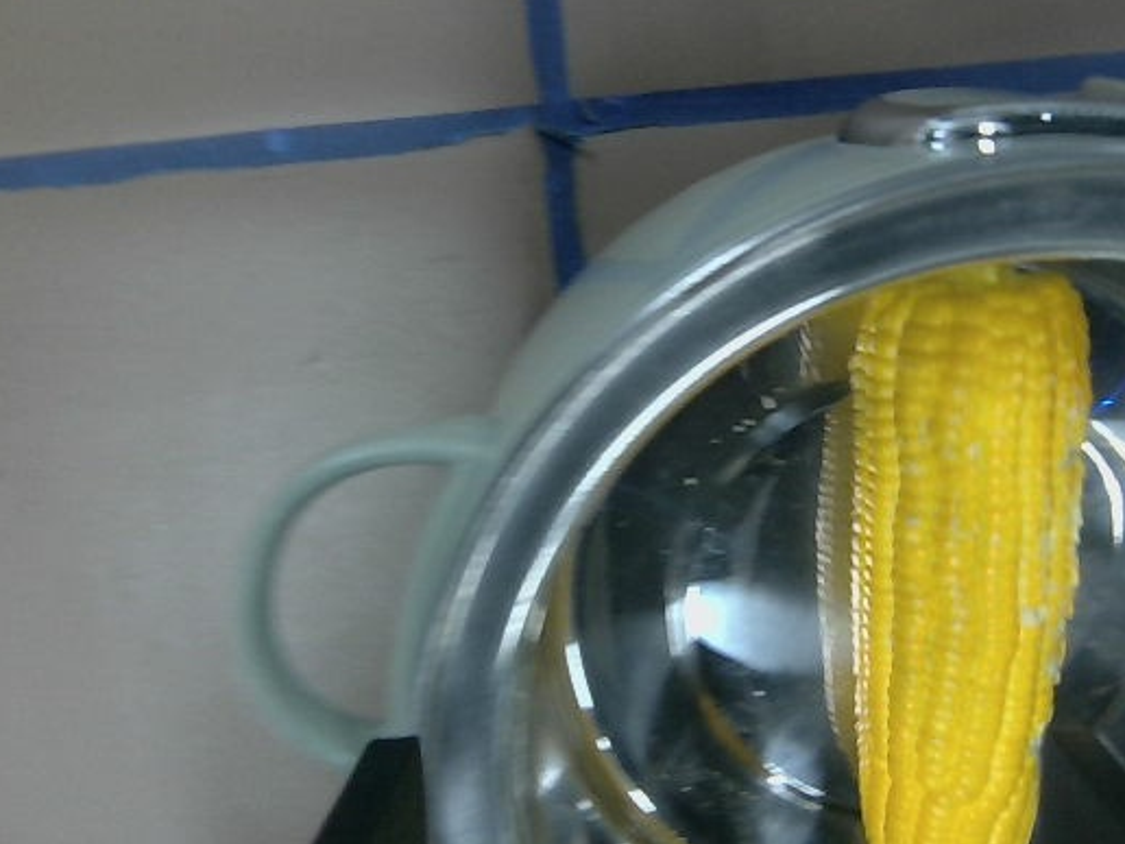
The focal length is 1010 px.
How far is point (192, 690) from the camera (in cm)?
32.1
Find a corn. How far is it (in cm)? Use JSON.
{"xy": [971, 358], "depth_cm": 20.1}
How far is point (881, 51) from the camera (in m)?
0.280
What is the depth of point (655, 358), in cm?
16.3
